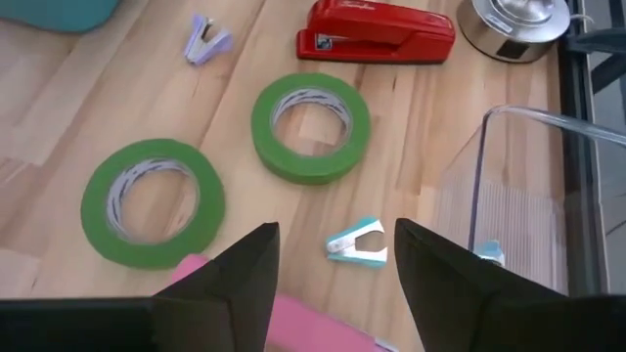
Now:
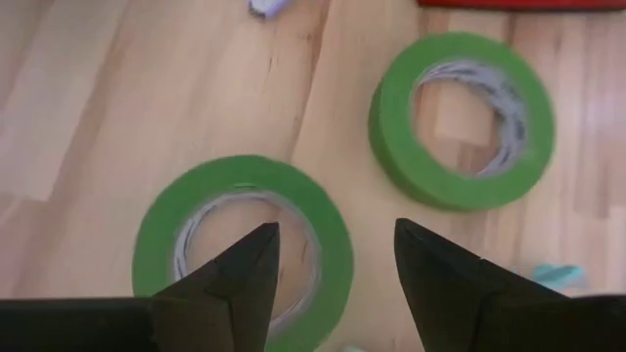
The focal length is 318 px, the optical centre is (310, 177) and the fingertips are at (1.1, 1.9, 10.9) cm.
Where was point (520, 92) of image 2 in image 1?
[349, 108]
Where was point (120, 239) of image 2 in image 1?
[82, 191]
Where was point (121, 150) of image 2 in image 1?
[93, 137]
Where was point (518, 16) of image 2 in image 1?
[367, 66]
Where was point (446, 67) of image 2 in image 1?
[304, 93]
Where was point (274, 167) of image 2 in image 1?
[180, 146]
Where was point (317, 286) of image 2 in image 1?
[195, 214]
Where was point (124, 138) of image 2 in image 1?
[96, 131]
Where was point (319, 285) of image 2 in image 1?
[197, 214]
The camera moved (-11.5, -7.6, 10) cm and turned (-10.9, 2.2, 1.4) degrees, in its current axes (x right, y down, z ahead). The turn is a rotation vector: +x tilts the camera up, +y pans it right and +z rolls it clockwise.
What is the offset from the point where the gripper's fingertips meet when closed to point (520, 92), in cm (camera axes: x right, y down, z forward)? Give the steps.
In image 1: (349, 108)
Lens distortion: small
Without the rotation = (349, 108) rotated by (10.9, -2.2, -1.4) degrees = (336, 41)
Parallax in x = 336 - 520 = -184 px
Pixels from centre = 336 - 310 = 26 px
Depth = (focal length × move right - pixels from centre × move ahead) / parallax = (318 × (-11.5) - 26 × 10) / (-184) = (-3657 - 260) / (-184) = -3917 / (-184) = 21.3 cm
Right of the camera ≈ 14.3 cm
Down from the camera ≈ -5.8 cm
From the fingertips = (right, down, depth) - fingertips = (14.3, -5.8, 21.3) - (1.1, 1.9, 10.9) = (13.2, -7.7, 10.4) cm
If I closed now, would that point be between the fingertips? no
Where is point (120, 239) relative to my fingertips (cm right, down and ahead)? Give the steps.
In image 1: (82, 191)
Lens distortion: small
Without the rotation = (82, 191) rotated by (10.9, -2.2, -1.4) degrees = (61, 136)
Parallax in y = 136 - 239 = -103 px
Pixels from centre = 136 - 177 = -41 px
Depth = (focal length × move down - pixels from centre × move ahead) / parallax = (318 × (-7.6) - (-41) × 10) / (-103) = (-2416.8 - (-410)) / (-103) = -2006.8 / (-103) = 19.5 cm
Right of the camera = (x - centre x) × depth / focal length = (120 - 310) × 19.5 / 318 = -11.7 cm
Down from the camera = (y - centre y) × depth / focal length = (239 - 177) × 19.5 / 318 = 3.8 cm
From the fingertips = (right, down, depth) - fingertips = (-11.7, 3.8, 19.5) - (1.1, 1.9, 10.9) = (-12.8, 1.9, 8.6) cm
If I closed now, would that point be between the fingertips? no
